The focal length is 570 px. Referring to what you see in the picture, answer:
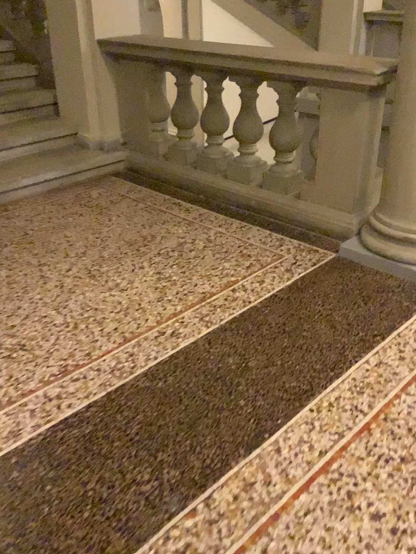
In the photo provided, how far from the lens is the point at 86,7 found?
3610mm

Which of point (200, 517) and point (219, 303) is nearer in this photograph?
point (200, 517)

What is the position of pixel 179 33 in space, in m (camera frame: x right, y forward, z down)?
(-0.17, 3.46, -1.49)

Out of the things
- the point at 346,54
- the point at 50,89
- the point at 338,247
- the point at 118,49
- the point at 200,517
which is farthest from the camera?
the point at 50,89

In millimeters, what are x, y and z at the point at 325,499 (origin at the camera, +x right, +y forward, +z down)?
(318, 1533, 603)

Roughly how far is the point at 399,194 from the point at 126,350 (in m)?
1.40

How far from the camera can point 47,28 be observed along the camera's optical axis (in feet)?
12.8

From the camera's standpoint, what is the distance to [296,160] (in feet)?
10.00

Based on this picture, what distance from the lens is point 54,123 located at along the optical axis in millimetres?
4080

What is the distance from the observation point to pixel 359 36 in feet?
8.05

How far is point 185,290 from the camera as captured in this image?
8.31 feet

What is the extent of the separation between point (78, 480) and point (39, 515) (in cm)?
14

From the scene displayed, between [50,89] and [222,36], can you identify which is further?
[50,89]

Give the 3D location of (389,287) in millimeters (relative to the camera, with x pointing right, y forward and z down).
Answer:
(816, 2538, 48)

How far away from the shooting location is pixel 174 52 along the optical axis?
130 inches

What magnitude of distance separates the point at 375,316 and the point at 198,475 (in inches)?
43.3

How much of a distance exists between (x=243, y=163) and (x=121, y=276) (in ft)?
3.82

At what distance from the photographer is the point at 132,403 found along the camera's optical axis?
1881 mm

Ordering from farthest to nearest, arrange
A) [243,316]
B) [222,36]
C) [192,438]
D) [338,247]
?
[222,36], [338,247], [243,316], [192,438]

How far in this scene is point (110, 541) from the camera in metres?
1.42

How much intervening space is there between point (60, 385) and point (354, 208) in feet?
5.40

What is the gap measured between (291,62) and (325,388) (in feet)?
5.31

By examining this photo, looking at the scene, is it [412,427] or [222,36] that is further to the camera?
[222,36]
